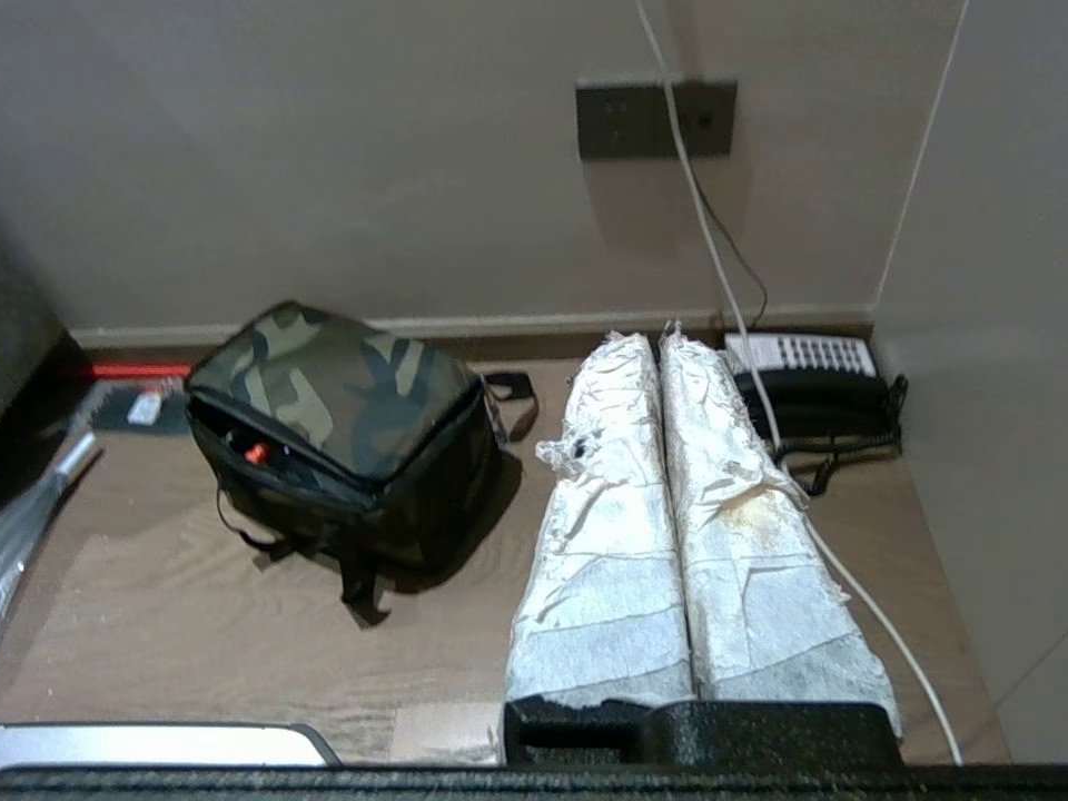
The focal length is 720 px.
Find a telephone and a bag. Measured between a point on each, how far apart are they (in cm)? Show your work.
Telephone: at (819, 379), depth ≈ 91.3 cm
Bag: at (340, 416), depth ≈ 77.2 cm
Gap across the image ≈ 55.9 cm
Depth gap = 91.3 − 77.2 = 14.1 cm
Straight-line distance = √(gap across the image² + depth gap²) = √(55.9² + 14.1²) = 57.7 cm
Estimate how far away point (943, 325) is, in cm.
78.7
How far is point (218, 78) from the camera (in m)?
0.765
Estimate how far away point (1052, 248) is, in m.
0.586
